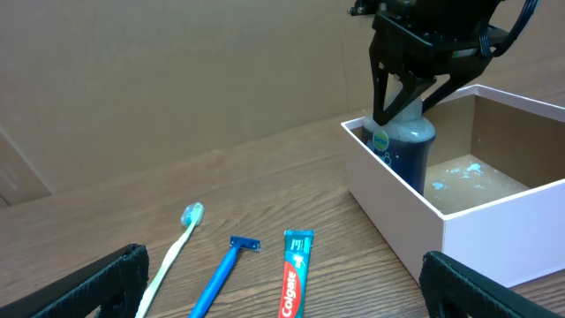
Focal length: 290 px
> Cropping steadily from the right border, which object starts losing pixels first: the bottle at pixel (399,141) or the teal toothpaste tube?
the bottle
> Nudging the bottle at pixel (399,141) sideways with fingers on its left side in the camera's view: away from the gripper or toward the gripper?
away from the gripper
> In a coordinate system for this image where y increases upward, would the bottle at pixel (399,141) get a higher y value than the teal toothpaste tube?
yes
